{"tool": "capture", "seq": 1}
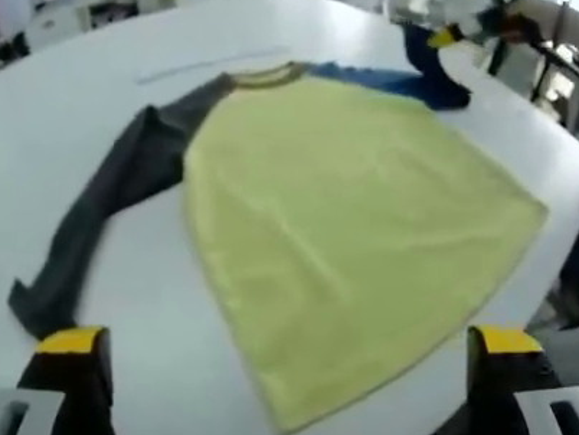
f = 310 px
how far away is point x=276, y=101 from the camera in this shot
378mm.
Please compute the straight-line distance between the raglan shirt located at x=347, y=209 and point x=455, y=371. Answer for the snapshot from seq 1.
166mm.
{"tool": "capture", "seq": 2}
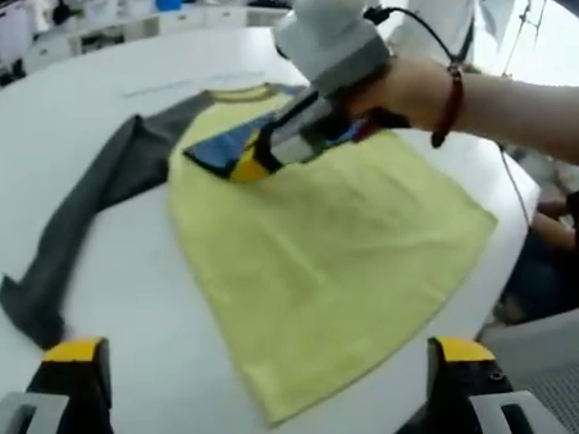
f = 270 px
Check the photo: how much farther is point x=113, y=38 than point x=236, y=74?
2443mm.
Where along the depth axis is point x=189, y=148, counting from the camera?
285mm.
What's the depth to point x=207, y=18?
1803mm.
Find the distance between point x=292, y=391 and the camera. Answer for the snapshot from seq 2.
147mm.
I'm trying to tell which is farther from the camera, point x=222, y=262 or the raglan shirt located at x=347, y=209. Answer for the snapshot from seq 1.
The raglan shirt located at x=347, y=209.
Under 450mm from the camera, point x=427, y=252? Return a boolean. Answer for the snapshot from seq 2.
True
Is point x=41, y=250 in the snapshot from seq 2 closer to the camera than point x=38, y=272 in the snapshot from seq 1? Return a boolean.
True
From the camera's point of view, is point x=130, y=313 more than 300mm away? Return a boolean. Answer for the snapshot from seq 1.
False
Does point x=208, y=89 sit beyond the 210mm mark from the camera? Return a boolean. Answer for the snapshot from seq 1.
True
